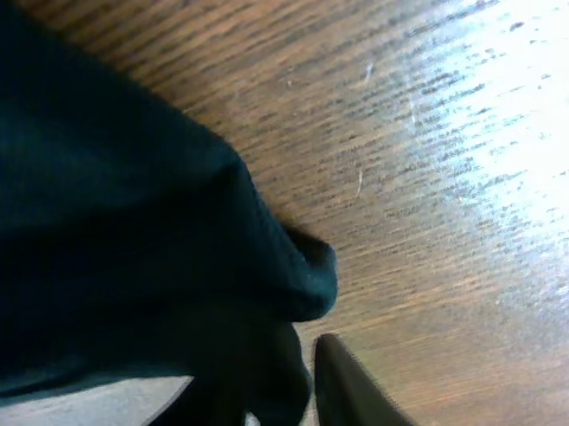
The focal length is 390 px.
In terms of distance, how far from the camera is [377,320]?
111mm

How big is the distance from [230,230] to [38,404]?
0.119 meters

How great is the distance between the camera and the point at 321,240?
0.091 m

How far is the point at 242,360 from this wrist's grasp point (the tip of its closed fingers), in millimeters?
10

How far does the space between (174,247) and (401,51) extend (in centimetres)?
6.1

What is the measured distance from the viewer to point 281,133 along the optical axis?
0.241 ft

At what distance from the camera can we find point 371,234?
0.296 ft

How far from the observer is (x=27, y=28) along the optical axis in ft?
0.195

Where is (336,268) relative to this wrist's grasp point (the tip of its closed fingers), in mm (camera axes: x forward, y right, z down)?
(1, 14, -21)

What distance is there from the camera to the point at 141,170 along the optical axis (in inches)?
2.94

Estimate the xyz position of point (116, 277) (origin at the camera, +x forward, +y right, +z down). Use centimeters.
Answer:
(9.1, -4.0, 1.5)

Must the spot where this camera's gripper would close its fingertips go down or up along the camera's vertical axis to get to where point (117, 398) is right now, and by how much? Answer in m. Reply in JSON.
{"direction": "down", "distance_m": 0.033}

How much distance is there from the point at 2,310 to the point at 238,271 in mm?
63

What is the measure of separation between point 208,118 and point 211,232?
0.025m

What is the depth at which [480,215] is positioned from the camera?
0.287 feet

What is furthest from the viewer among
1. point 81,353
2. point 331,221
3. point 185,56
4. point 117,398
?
point 117,398

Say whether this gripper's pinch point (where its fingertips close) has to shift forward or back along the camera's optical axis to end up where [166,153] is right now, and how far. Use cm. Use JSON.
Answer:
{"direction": "back", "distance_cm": 2.3}

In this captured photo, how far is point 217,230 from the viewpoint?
0.083 metres

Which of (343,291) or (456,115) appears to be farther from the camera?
(343,291)

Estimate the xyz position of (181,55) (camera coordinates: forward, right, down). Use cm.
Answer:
(6.4, -1.7, -2.7)

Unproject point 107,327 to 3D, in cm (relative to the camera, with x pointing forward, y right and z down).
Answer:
(10.2, -4.7, 3.1)

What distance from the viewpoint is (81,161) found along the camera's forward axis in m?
0.073

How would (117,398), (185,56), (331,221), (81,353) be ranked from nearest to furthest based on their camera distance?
(185,56) < (331,221) < (81,353) < (117,398)

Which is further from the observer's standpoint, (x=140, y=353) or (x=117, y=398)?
(x=117, y=398)

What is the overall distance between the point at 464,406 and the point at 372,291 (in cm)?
8.1

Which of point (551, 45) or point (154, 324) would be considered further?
point (154, 324)

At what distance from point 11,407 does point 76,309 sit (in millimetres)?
82
